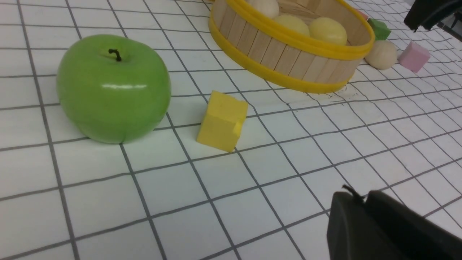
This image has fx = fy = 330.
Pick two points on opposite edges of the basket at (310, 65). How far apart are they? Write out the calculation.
True span ≈ 18.8 cm
Edge pixels: (219, 46), (371, 46)
Span in pixels = 371 - 219 = 152 px
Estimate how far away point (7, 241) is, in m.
0.18
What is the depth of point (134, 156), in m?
0.25
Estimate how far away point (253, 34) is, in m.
0.37
